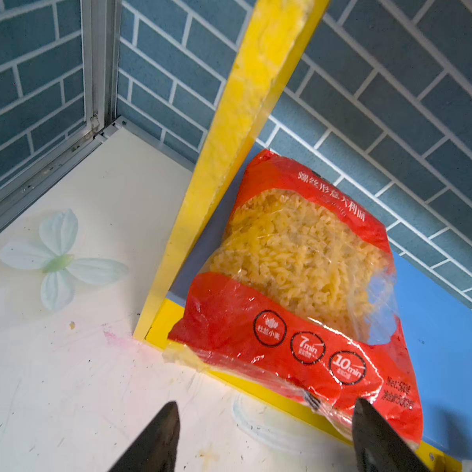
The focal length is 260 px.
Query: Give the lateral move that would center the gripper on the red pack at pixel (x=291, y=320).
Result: 1.8 cm right.
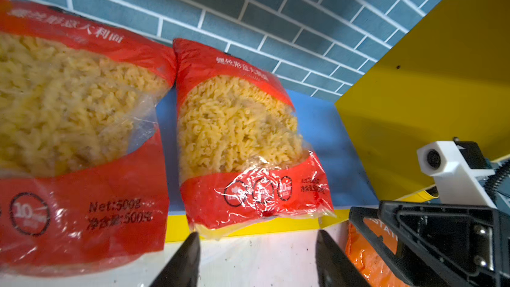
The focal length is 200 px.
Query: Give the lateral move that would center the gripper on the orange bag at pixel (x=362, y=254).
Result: 20.4 cm right.
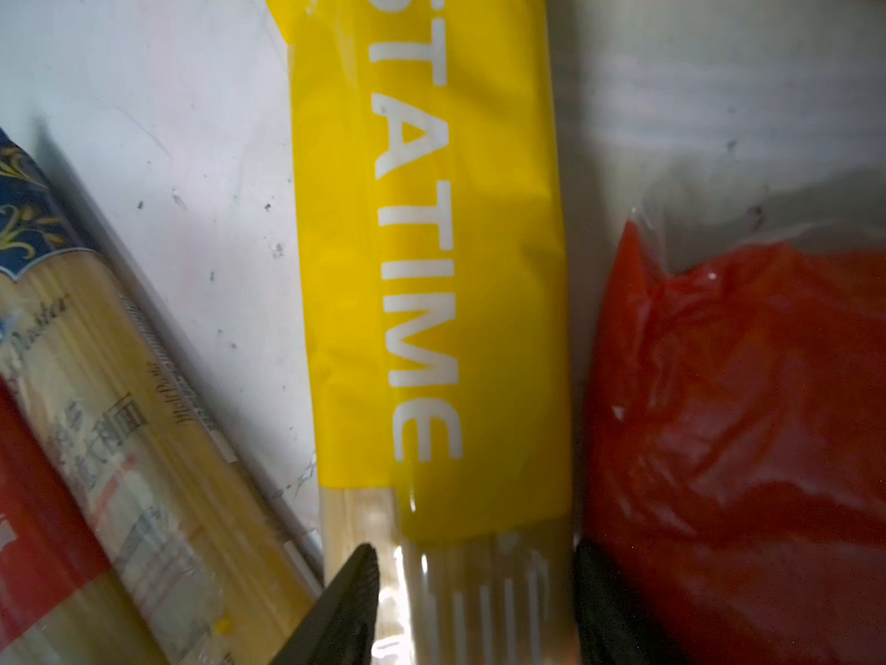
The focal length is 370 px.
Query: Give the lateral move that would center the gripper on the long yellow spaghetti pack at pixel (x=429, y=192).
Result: 0.7 cm left.
